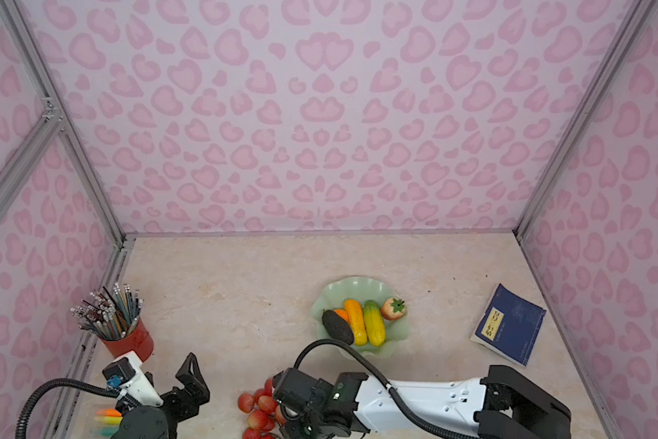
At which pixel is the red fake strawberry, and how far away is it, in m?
(394, 308), 0.964 m
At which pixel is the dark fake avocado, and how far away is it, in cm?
(332, 321), 96.5 cm
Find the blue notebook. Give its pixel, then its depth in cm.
(510, 323), 102.5 cm
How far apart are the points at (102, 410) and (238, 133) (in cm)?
69.9
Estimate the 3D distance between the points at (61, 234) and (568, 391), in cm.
121.5
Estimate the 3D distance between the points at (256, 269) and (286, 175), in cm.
26.3
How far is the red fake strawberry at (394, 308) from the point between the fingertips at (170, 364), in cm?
50.4
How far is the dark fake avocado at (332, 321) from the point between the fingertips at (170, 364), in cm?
38.3
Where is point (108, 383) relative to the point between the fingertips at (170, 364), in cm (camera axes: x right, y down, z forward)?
-4.1, -0.8, -14.9
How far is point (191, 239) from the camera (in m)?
1.23
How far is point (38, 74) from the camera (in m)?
0.88
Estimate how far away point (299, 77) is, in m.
0.93
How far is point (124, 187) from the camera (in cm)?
114.2
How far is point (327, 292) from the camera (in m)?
1.05
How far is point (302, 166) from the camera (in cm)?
110.1
